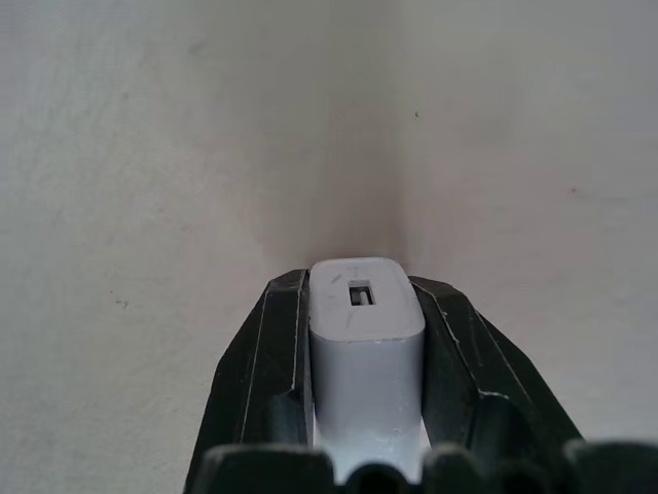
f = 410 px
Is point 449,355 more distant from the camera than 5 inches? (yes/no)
No

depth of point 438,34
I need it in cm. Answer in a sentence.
The distance from the camera to point 438,34 is 9.0 centimetres.

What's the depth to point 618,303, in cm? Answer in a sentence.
Measured from the camera, point 618,303 is 11.2 centimetres away.

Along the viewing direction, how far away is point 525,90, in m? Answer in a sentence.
From the viewpoint of this photo, point 525,90 is 0.093 metres away.

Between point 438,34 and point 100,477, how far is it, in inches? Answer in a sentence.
The distance separating point 100,477 and point 438,34 is roughly 6.4 inches.

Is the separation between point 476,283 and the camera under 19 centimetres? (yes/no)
Yes

